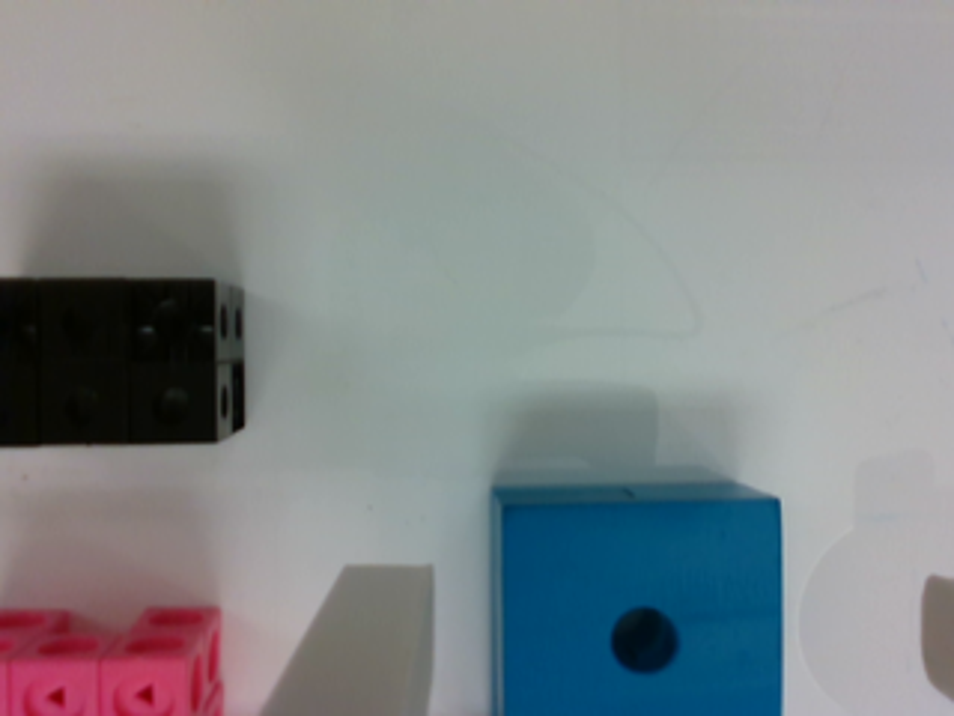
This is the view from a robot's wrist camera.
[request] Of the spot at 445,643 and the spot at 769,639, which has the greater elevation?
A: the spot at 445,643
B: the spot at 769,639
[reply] B
